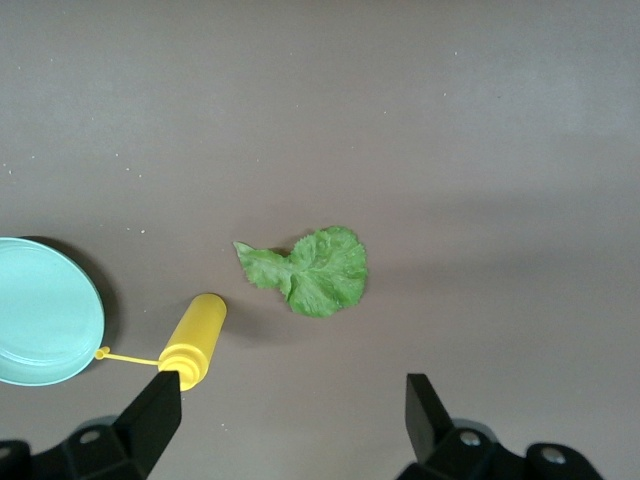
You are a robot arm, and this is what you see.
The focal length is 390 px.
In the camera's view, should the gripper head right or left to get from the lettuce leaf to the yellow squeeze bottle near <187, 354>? Left.
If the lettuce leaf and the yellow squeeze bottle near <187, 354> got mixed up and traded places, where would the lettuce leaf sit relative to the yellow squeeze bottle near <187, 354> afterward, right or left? Left.
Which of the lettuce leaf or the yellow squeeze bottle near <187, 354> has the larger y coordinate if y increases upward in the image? The lettuce leaf.
